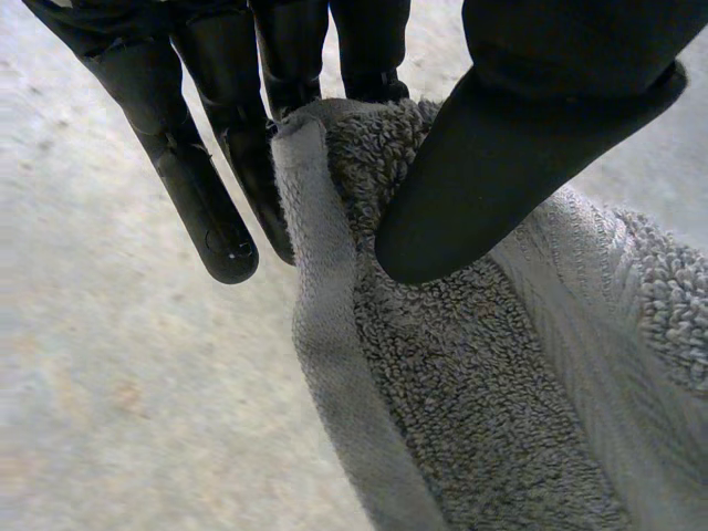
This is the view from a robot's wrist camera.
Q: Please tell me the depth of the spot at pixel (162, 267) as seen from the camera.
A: Close to 60.7 centimeters.
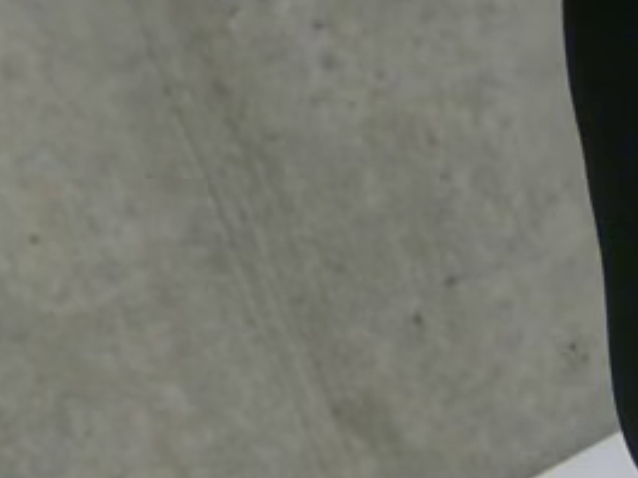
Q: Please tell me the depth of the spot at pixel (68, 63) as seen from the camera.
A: Close to 63.6 centimeters.
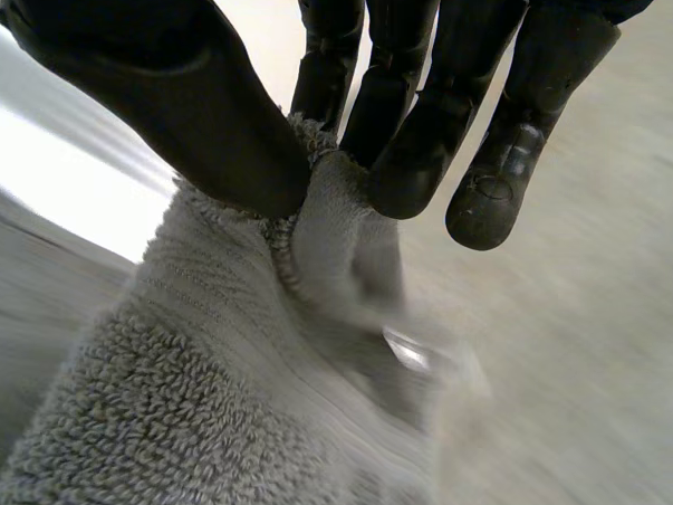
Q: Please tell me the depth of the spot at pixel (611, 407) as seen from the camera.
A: Close to 48.0 centimeters.
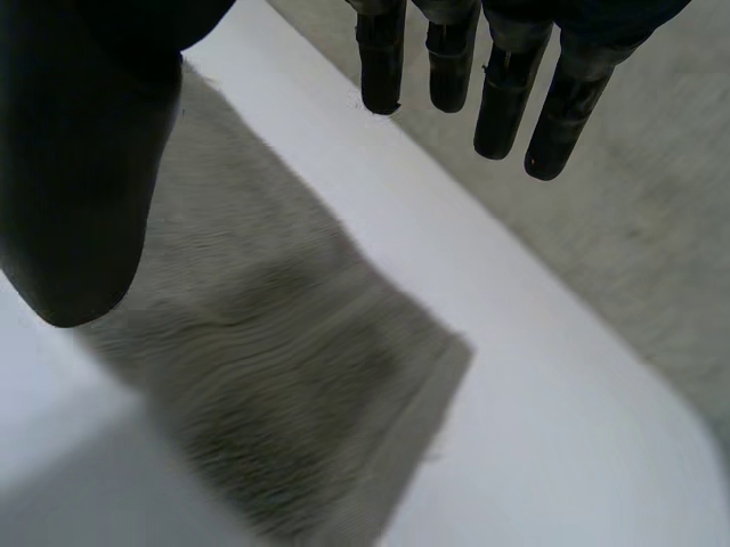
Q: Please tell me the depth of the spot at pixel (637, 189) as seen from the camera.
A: Close to 52.5 centimeters.
